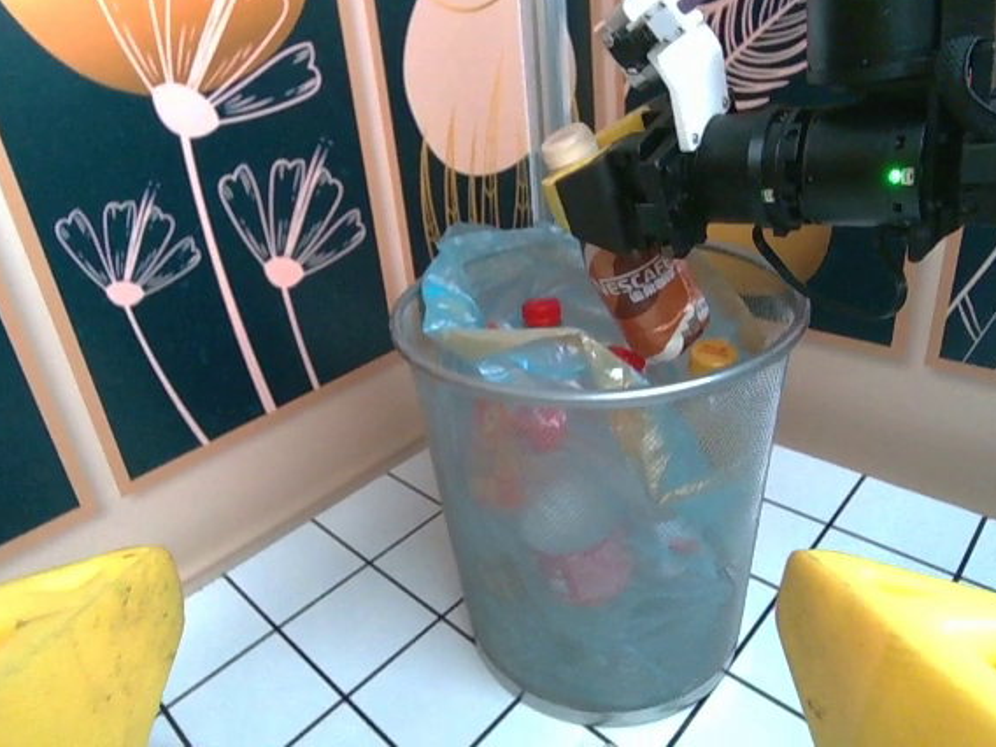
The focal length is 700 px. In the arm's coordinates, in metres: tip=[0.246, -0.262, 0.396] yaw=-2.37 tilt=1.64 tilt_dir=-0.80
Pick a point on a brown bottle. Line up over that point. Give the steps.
Brown bottle: pixel (647, 295)
Where the gripper would land: below the picture
Offset right in the picture ≈ 0.095 m
Offset up in the picture ≈ 0.322 m
Picture right, in the arm's axes = (cos(yaw), sin(yaw)) = (cos(-2.37), sin(-2.37)) = (-0.717, -0.697)
Picture up, in the arm's axes = (-sin(yaw), cos(yaw)) = (0.697, -0.717)
Move = offset right × picture right + offset up × picture up = 0.095 × (-0.717, -0.697) + 0.322 × (0.697, -0.717) = (0.156, -0.297) m
New position = tip + move = (0.246, -0.262) + (0.156, -0.297) = (0.402, -0.559) m
Distance to move = √(0.156² + (-0.297)²) = 0.335 m
Lined up to begin with (within 0.02 m)? 0.335 ≥ 0.02, so no
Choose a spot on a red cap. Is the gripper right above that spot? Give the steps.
Red cap: pixel (540, 313)
Where the gripper would land: below the picture
Offset right in the picture ≈ 0.037 m
Offset up in the picture ≈ 0.426 m
Picture right, in the arm's axes = (cos(yaw), sin(yaw)) = (cos(-2.37), sin(-2.37)) = (-0.717, -0.697)
Picture up, in the arm's axes = (-sin(yaw), cos(yaw)) = (0.697, -0.717)
Move = offset right × picture right + offset up × picture up = 0.037 × (-0.717, -0.697) + 0.426 × (0.697, -0.717) = (0.270, -0.331) m
New position = tip + move = (0.246, -0.262) + (0.270, -0.331) = (0.516, -0.593) m
Distance to move = √(0.270² + (-0.331)²) = 0.427 m
Lined up (within 0.02 m)? 0.427 ≥ 0.02, so no
